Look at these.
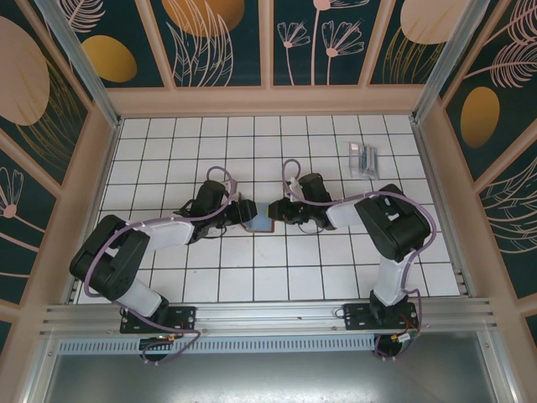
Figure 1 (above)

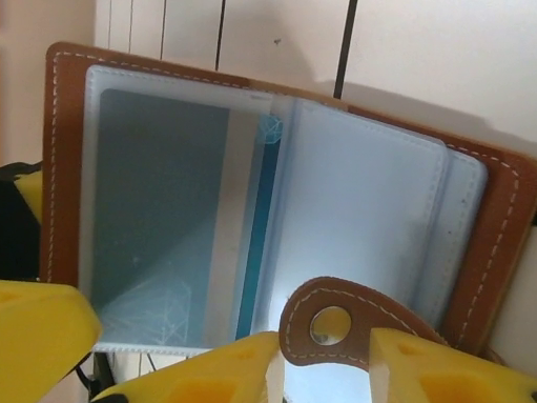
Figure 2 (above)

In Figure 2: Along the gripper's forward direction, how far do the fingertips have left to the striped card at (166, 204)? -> 0.044m from the fingertips.
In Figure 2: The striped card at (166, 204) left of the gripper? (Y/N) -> Y
